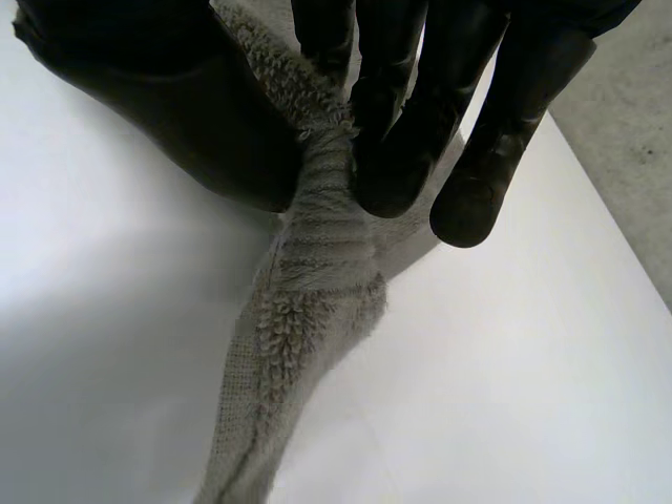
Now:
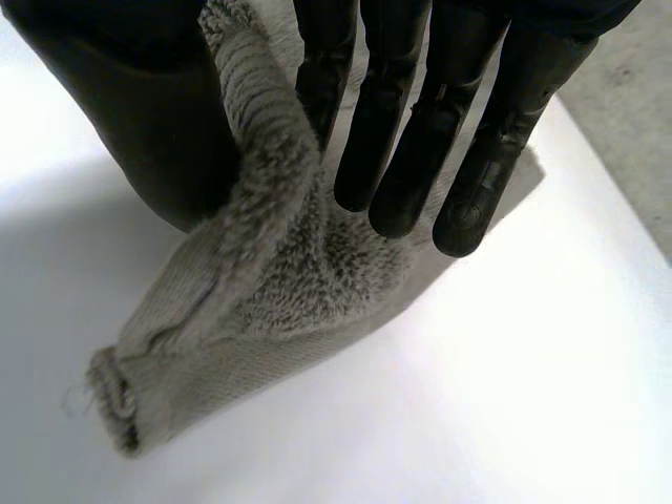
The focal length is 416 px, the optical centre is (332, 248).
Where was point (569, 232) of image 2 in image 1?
[569, 314]
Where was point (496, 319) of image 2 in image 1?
[473, 404]
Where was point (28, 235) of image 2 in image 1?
[108, 345]
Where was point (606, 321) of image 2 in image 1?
[595, 405]
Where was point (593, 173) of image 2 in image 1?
[611, 247]
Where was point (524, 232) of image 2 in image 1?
[518, 317]
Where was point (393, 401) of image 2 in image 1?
[364, 477]
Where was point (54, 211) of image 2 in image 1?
[125, 326]
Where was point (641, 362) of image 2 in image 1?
[629, 447]
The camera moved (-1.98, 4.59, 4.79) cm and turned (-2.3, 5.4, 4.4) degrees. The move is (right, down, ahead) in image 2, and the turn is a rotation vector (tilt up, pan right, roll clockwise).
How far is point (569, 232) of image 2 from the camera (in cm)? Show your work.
Match in image 1: (569, 314)
Lens distortion: small
Without the rotation = (569, 314) rotated by (2.3, -5.4, -4.4) degrees = (522, 278)
Disparity in x = 522 − 569 = -47 px
Pixels from centre = 522 − 332 = 190 px
Depth = (focal length × move right − pixels from centre × move ahead) / disparity = (416 × (-1.98) − 190 × 4.79) / (-47) = (-823.68 − 910.1) / (-47) = -1733.78 / (-47) = 36.9 cm
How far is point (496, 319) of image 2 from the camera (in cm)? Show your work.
Match in image 1: (473, 404)
Lens distortion: small
Without the rotation = (473, 404) rotated by (2.3, -5.4, -4.4) degrees = (439, 372)
Disparity in x = 439 − 496 = -57 px
Pixels from centre = 439 − 332 = 107 px
Depth = (focal length × move right − pixels from centre × move ahead) / disparity = (416 × (-1.98) − 107 × 4.79) / (-57) = (-823.68 − 512.53) / (-57) = -1336.21 / (-57) = 23.4 cm
